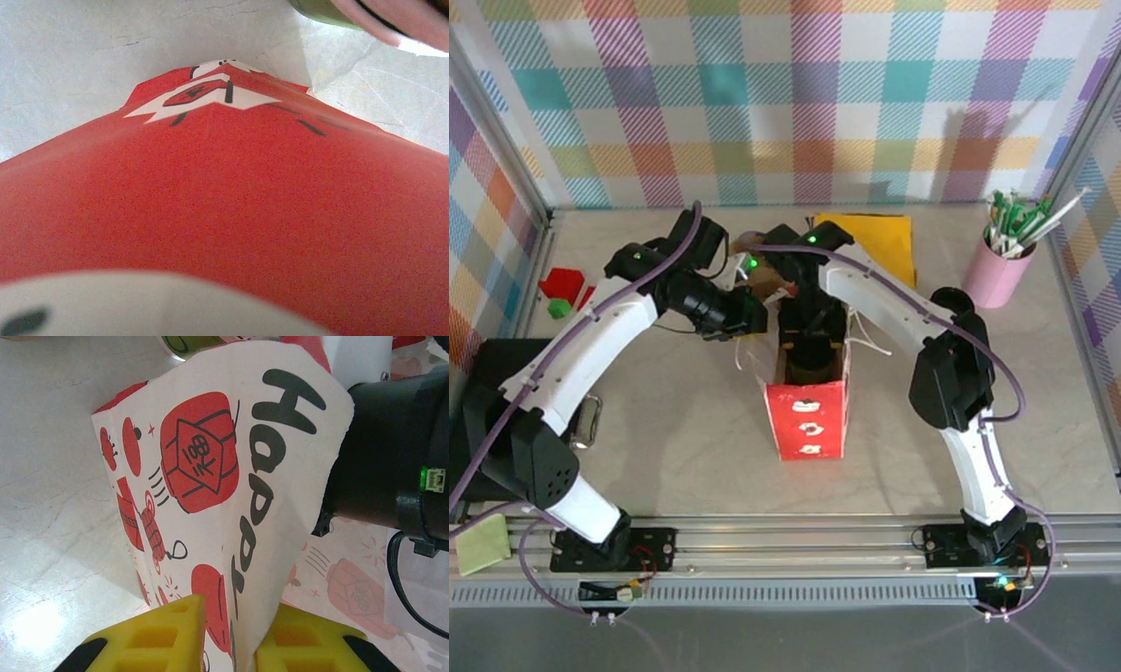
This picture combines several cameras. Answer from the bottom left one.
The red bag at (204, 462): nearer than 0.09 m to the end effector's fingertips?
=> yes
